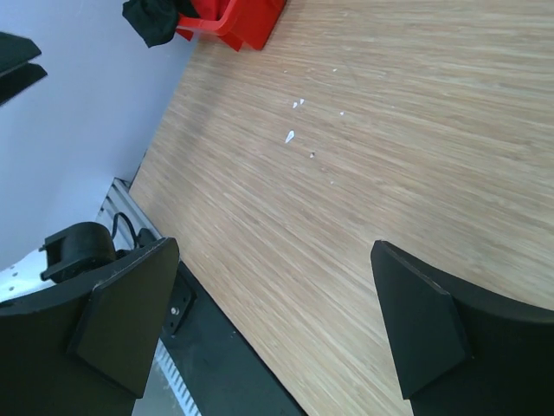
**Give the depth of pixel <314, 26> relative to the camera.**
42.4 cm

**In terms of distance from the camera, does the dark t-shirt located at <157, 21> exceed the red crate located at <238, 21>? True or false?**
True

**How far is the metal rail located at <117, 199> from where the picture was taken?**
69.6 cm

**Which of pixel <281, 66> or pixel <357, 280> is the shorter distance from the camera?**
Pixel <357, 280>

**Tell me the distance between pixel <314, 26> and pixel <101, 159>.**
50.8 cm

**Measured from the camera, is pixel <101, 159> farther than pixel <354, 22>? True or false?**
True

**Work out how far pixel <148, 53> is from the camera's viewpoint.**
65.8 cm

